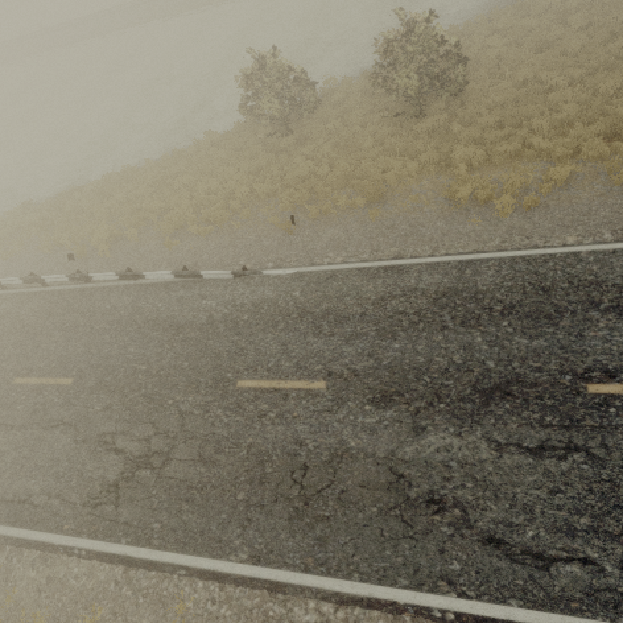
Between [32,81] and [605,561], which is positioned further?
[32,81]

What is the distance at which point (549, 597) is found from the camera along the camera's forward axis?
6504 mm

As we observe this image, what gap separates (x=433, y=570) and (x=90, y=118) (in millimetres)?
29823

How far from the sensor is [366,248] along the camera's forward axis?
12.0 meters

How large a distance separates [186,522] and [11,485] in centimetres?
514

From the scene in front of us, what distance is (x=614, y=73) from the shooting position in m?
12.8

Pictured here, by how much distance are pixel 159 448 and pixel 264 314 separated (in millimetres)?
4049

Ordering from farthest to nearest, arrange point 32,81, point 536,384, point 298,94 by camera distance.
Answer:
1. point 32,81
2. point 298,94
3. point 536,384

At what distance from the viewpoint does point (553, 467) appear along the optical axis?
24.1 ft

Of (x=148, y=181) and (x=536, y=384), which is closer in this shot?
(x=536, y=384)

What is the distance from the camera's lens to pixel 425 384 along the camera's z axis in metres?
8.87

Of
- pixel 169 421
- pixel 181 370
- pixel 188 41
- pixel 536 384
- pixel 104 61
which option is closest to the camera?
pixel 536 384

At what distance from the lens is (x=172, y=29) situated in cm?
3314

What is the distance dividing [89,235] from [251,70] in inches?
355

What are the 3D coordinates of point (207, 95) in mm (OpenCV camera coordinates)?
(-5679, -11929, 22866)

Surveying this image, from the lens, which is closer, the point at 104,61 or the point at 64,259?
the point at 64,259

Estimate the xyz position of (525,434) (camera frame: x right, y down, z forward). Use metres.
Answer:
(3.95, 2.24, 7.76)

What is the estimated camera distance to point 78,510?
9799 mm

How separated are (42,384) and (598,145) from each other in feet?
55.7

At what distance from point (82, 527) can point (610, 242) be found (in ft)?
44.4

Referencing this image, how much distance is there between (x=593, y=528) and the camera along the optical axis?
6744 millimetres

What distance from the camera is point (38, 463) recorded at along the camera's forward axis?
10.8 metres
